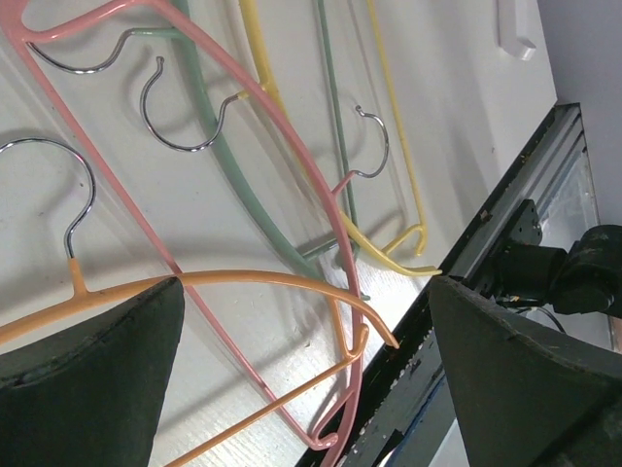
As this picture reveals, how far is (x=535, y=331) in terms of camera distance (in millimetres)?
93

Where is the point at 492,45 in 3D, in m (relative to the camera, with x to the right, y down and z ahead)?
(0.203, -0.210, 0.465)

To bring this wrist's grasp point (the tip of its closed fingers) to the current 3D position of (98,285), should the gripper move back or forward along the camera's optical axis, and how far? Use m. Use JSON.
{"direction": "forward", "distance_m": 0.077}

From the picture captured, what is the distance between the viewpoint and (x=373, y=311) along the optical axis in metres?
0.33

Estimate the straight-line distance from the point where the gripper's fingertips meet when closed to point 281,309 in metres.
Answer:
0.16

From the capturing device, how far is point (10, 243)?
20.0 cm

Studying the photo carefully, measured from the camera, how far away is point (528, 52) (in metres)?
0.46

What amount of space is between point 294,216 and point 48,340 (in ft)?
0.74

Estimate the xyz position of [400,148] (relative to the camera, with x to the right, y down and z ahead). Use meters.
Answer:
(0.082, -0.077, 0.379)

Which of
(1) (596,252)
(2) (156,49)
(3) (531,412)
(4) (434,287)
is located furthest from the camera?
(1) (596,252)

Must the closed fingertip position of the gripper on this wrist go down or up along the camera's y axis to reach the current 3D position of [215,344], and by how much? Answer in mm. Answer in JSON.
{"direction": "down", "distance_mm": 55}

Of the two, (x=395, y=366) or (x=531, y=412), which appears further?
(x=395, y=366)

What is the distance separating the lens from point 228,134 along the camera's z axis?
0.27 metres

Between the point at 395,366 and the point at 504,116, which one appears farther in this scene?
the point at 504,116

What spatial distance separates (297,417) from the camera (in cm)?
32.7

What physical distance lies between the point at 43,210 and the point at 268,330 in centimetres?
16.2

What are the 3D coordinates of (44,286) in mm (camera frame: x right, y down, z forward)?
(-136, 27, 210)

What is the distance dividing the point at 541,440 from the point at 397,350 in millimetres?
354

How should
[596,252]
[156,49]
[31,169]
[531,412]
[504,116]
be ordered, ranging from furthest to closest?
1. [504,116]
2. [596,252]
3. [156,49]
4. [31,169]
5. [531,412]

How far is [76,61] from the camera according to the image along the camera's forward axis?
21.1cm

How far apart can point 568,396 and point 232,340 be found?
0.24 metres

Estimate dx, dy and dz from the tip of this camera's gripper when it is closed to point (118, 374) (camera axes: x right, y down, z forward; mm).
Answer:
(-44, 15, -52)

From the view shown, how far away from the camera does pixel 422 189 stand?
40.4 centimetres

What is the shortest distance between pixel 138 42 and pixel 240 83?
0.06 meters

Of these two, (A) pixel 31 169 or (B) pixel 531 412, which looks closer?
(B) pixel 531 412

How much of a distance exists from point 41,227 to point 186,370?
119 mm

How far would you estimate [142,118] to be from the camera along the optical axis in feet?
0.76
